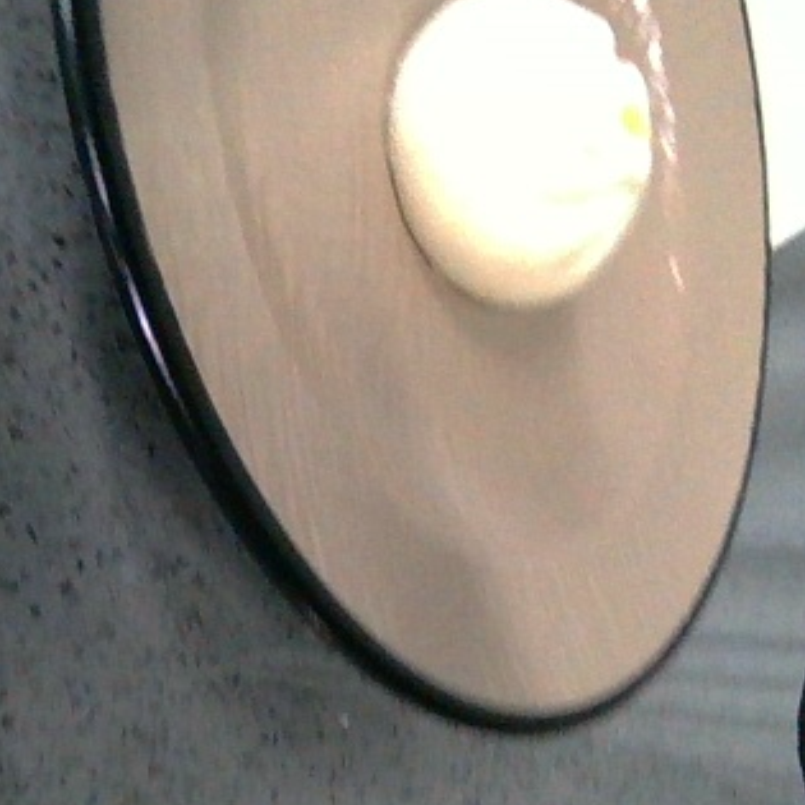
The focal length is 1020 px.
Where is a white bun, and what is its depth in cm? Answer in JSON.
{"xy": [522, 146], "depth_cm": 17.1}
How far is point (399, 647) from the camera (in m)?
0.14
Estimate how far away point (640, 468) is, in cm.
23.1
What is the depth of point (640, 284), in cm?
25.0
